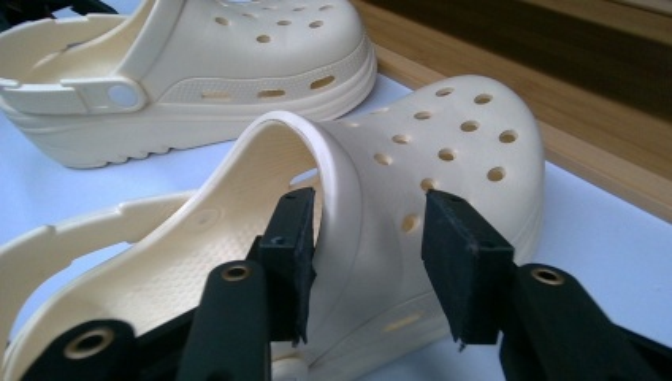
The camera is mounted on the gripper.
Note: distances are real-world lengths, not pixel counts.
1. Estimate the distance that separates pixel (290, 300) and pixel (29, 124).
~25.0 cm.
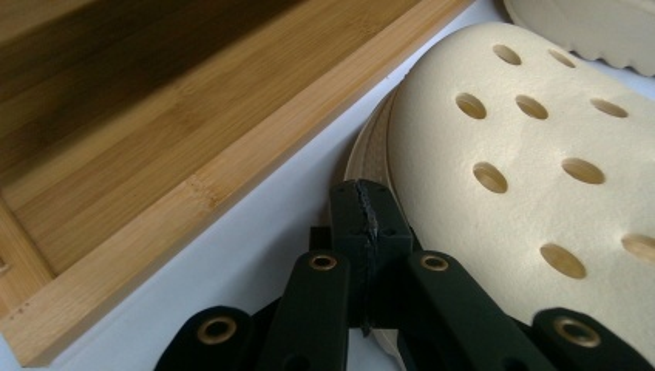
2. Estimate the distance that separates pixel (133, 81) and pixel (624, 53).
~27.1 cm.
